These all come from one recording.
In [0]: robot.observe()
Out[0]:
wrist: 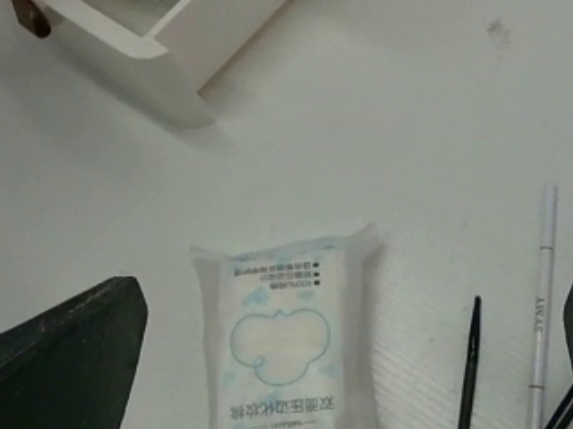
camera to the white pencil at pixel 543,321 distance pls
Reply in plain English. Somewhere near 0.353 metres.
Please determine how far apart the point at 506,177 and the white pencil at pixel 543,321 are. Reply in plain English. approx 0.086 metres
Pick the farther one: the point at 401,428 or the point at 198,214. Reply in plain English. Probably the point at 198,214.
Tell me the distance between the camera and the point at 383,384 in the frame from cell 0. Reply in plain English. Estimated at 0.362 metres.
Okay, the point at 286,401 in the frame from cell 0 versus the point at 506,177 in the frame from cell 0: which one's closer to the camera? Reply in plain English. It's the point at 286,401 in the frame from cell 0.
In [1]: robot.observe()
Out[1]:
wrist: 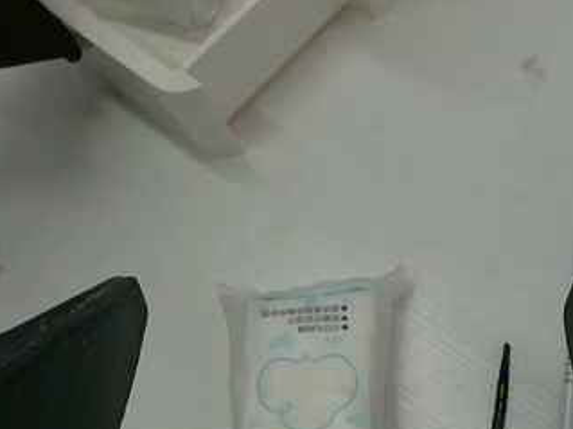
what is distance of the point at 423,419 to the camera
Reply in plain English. That's 0.356 metres.
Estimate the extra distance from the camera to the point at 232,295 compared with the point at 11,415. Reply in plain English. 0.283 metres.
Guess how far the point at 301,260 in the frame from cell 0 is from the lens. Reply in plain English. Its depth is about 0.363 metres.
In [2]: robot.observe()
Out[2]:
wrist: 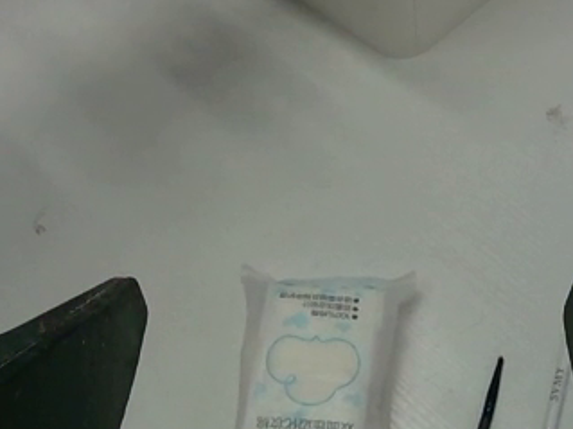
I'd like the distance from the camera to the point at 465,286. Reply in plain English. Roughly 0.412 metres from the viewpoint.
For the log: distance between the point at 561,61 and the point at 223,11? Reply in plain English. I get 0.263 metres.
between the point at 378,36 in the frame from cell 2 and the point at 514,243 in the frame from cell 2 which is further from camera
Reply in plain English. The point at 378,36 in the frame from cell 2 is further.
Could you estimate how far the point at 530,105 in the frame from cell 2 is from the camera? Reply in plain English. About 0.467 metres from the camera.
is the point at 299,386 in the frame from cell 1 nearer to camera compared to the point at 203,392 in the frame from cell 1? Yep.
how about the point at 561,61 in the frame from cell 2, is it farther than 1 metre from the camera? Nope.
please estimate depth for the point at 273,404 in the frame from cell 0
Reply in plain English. I'd estimate 0.328 metres.
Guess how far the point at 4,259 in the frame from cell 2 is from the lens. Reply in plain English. About 0.484 metres.
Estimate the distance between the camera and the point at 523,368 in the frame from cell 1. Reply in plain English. The camera is 0.353 metres from the point at 523,368 in the frame from cell 1.
